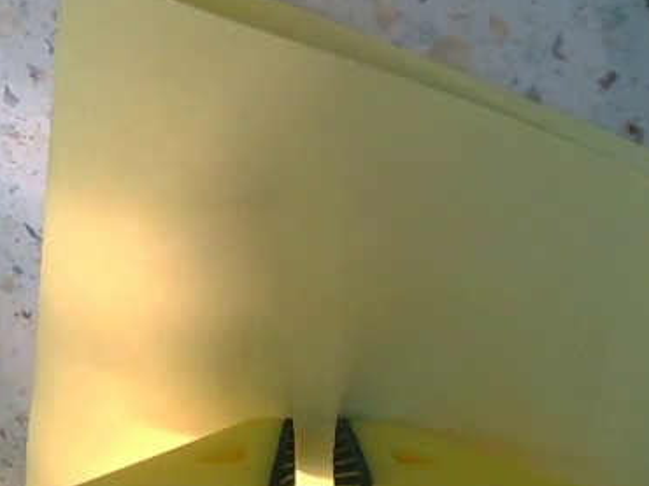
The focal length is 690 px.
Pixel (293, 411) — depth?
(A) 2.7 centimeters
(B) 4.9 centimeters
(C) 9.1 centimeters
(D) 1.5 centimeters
C
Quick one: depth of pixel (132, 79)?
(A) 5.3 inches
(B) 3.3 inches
B
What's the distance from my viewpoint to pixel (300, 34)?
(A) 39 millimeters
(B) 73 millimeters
B
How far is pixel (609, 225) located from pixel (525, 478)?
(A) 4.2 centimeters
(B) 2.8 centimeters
B
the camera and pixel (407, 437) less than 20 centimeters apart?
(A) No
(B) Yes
B
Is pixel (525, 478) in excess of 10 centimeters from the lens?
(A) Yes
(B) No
B
